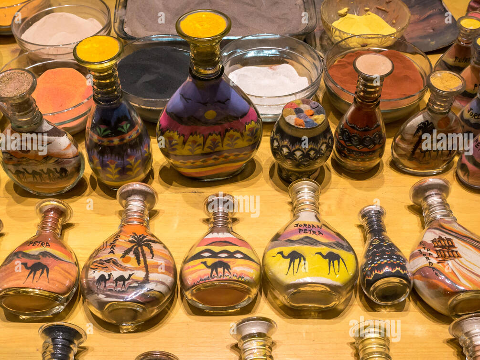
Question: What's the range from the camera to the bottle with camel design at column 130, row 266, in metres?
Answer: 0.754

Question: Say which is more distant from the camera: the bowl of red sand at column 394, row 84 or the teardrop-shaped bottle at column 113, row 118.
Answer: bowl of red sand

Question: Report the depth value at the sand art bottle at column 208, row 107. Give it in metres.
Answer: 0.814

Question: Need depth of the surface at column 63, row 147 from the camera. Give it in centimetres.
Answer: 82.7

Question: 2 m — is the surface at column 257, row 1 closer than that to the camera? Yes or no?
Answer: Yes.

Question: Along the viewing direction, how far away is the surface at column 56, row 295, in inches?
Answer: 29.9

